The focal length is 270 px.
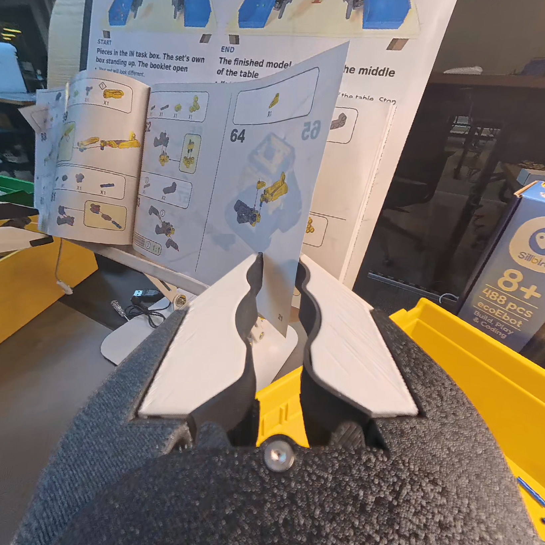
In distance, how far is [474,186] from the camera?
141.5 cm

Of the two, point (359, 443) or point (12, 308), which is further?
point (12, 308)

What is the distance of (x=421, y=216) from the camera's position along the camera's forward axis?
234.0 centimetres

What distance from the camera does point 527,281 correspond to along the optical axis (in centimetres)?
21.9

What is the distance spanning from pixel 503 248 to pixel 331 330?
23.5 centimetres

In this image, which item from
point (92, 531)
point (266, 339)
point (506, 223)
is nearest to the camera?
point (92, 531)

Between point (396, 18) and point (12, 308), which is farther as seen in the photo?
point (12, 308)

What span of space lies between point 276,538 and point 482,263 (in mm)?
290

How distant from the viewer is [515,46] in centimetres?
202.8

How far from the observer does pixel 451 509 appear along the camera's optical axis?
0.042 metres

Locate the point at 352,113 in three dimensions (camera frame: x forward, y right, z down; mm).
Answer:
(154, 46, -89)

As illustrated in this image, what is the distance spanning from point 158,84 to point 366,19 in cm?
15.2

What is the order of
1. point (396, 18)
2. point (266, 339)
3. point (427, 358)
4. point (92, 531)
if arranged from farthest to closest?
point (266, 339) > point (396, 18) > point (427, 358) > point (92, 531)

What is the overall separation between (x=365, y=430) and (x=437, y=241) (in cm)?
231.1

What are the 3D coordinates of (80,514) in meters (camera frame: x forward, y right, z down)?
(0.044, -0.031, 0.040)

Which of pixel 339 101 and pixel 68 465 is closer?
pixel 68 465

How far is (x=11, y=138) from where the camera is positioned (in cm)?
273.8

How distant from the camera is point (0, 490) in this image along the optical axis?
0.231m

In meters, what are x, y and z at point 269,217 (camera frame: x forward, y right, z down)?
(0.147, -0.001, -0.029)

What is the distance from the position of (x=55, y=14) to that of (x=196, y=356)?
379 millimetres

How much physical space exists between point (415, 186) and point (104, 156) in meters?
1.906

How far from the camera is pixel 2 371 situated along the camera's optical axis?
0.327 m

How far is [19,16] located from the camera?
4.470 meters
